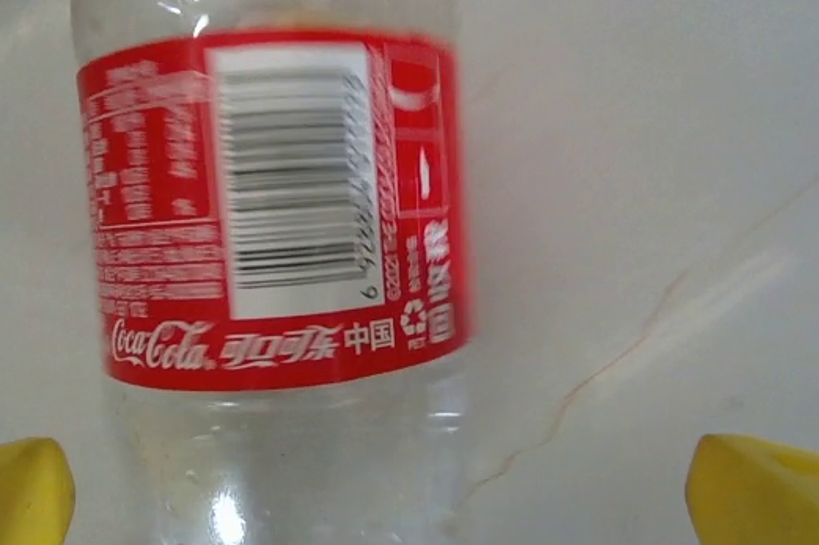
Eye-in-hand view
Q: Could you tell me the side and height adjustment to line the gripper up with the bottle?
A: left 2.5cm, up 6.0cm
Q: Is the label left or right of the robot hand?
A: left
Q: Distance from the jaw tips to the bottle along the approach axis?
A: 7.5cm
